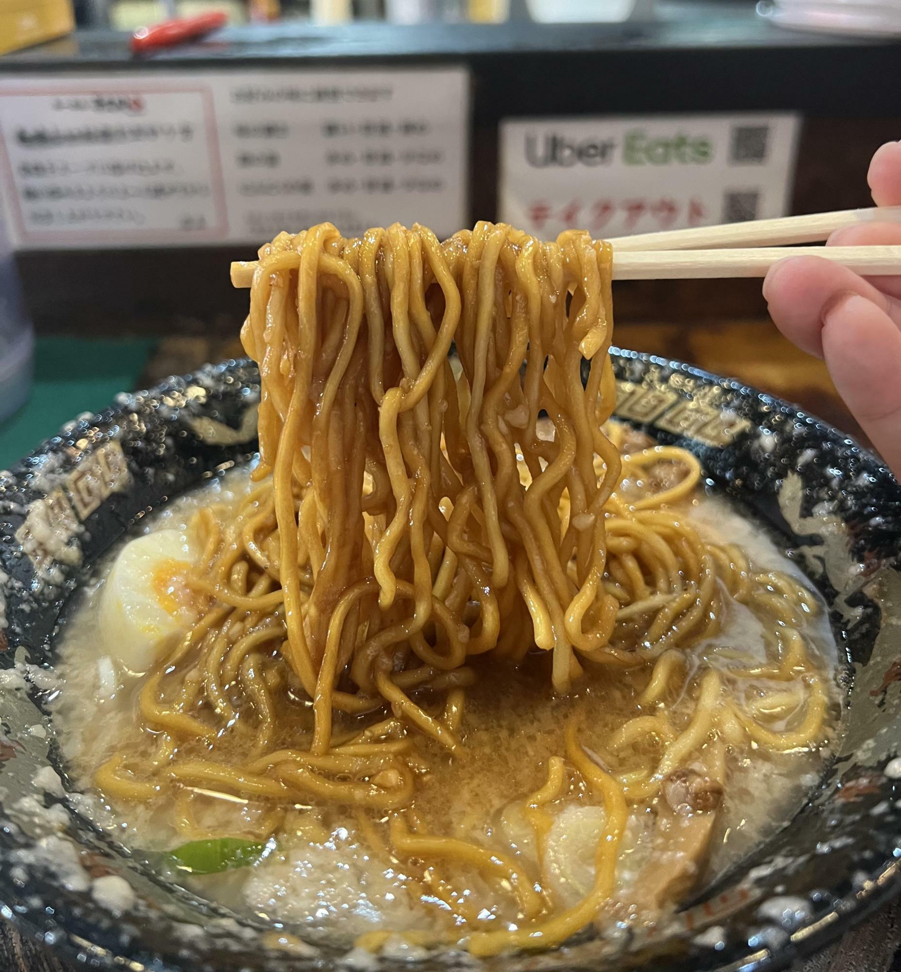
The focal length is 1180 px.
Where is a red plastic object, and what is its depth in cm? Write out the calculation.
Position in the image: (176, 31)
Opposite edges: (131, 43), (226, 16)
Size in the image = √((226 − 131)² + (43 − 16)²) = 99 px
Physical size ≈ 6.4 cm
Depth = focal length × physical size ÷ size in the image = 1180 × 6.4 ÷ 99 = 76.3 cm
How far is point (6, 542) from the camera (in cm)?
53.1
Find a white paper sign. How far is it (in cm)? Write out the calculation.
Position in the image: (644, 172)
Opposite edges: (501, 178), (793, 163)
Size in the image = √((793 − 501)² + (178 − 163)²) = 292 px
Physical size ≈ 18.9 cm
Depth = focal length × physical size ÷ size in the image = 1180 × 18.9 ÷ 292 = 76.4 cm
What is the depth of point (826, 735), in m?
0.489
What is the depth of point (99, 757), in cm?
48.8
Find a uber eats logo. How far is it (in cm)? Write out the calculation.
Position in the image: (617, 149)
Opposite edges: (526, 149), (712, 147)
Size in the image = √((712 − 526)² + (149 − 147)²) = 186 px
Physical size ≈ 11.9 cm
Depth = focal length × physical size ÷ size in the image = 1180 × 11.9 ÷ 186 = 75.5 cm
